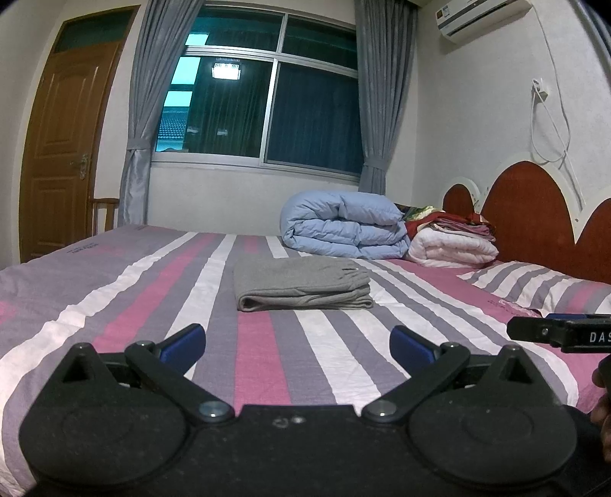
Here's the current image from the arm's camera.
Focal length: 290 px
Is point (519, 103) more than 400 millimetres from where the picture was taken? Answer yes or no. Yes
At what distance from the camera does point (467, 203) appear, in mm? Approx. 1501 millimetres
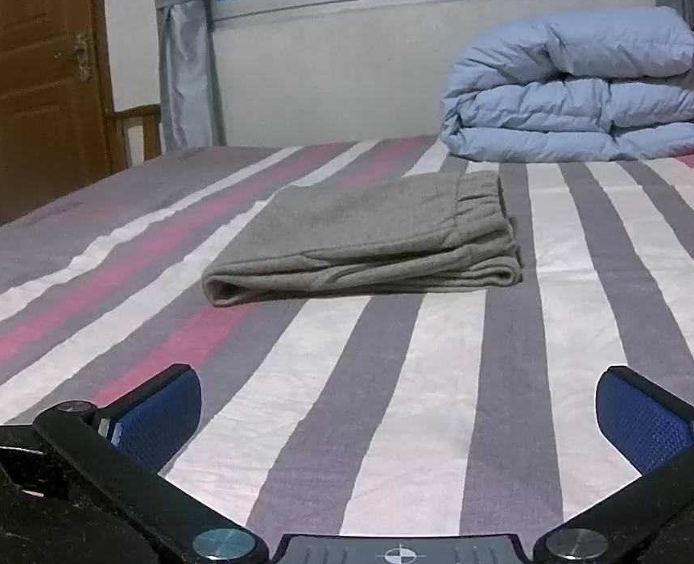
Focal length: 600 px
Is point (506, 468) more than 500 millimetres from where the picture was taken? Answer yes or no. No
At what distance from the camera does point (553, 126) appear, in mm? Approx. 1003 millimetres
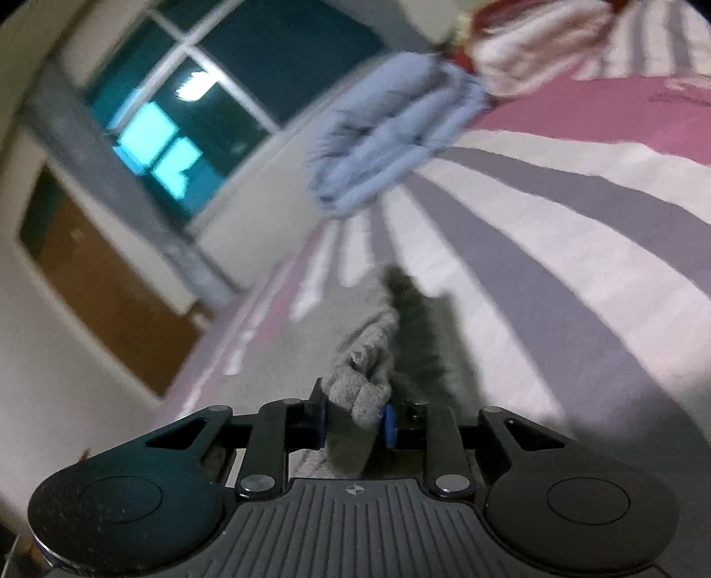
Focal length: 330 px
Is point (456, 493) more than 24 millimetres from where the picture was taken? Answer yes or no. Yes
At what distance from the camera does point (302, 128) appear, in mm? Approx. 1577 millimetres
